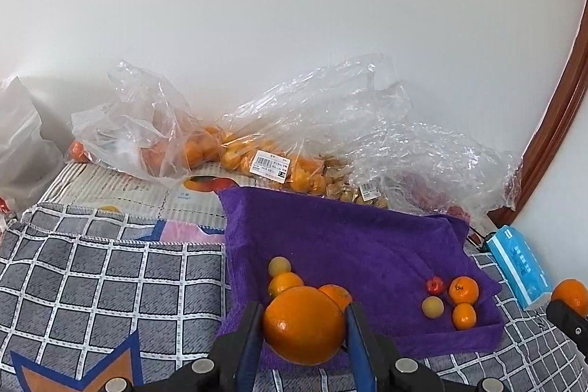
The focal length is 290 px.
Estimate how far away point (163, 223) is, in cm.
30.9
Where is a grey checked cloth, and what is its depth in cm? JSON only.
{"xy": [62, 297], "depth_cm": 20.0}
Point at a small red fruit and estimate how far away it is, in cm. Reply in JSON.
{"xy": [434, 286], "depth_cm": 34.8}
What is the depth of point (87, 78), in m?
0.35
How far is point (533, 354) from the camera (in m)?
0.32
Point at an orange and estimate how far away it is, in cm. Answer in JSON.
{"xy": [304, 325], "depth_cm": 10.2}
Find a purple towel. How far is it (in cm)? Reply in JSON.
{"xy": [384, 256], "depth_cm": 38.1}
